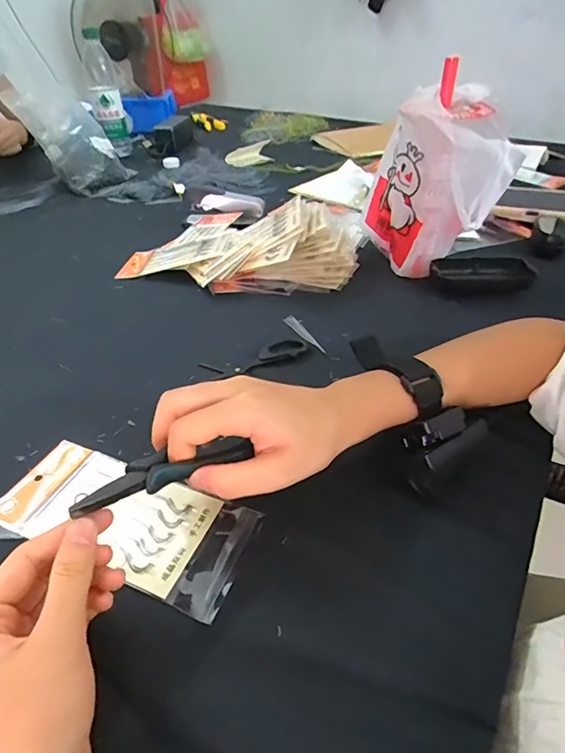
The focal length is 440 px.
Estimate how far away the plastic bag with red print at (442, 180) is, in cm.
49.1
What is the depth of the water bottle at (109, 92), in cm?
89.8
